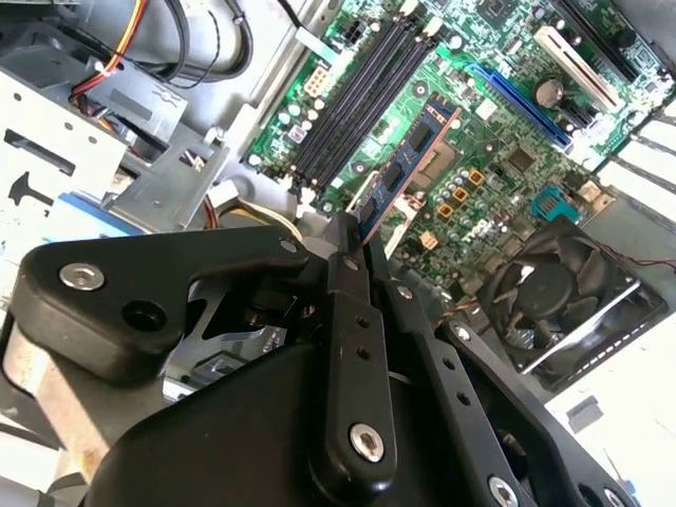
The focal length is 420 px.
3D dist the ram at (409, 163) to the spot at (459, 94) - 21.8cm
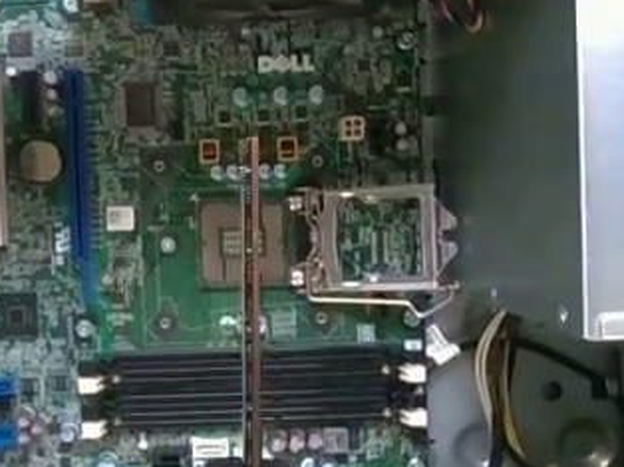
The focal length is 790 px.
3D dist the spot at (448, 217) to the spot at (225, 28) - 13.5cm
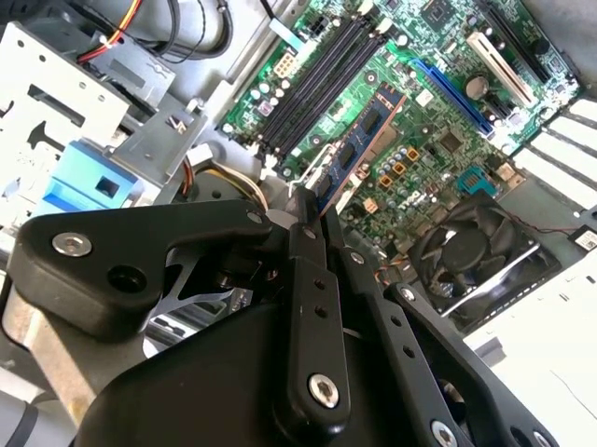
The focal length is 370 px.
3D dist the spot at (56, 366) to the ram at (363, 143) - 11.7cm
